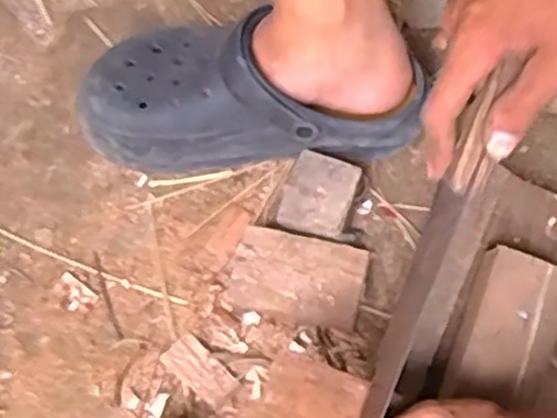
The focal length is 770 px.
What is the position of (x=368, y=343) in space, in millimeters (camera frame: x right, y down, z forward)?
(71, 105, 593)

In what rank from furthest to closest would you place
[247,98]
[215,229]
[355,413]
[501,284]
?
[215,229], [247,98], [501,284], [355,413]

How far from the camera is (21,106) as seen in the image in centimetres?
67.7

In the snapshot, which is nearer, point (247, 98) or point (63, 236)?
point (247, 98)

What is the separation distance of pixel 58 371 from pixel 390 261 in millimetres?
267

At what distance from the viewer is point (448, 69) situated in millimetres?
387

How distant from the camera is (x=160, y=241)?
624 mm

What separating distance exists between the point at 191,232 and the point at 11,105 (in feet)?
0.646

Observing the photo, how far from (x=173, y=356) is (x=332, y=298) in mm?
127

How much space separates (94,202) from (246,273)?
0.152 m

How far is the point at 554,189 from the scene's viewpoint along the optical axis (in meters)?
0.603

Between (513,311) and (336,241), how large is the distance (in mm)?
145

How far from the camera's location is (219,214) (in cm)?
63.0

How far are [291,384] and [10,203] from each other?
31.7 centimetres

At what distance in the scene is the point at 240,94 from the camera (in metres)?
0.565

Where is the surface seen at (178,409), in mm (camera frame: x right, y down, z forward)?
(-73, 148, 575)

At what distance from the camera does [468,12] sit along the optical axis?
38.2 centimetres

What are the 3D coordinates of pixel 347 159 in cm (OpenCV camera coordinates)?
(5.5, -3.9, 60.8)

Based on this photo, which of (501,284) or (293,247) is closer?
(501,284)

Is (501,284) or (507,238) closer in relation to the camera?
(501,284)

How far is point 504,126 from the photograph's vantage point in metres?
0.392

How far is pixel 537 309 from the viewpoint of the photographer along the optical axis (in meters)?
0.507

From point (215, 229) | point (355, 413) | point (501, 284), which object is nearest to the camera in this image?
point (355, 413)
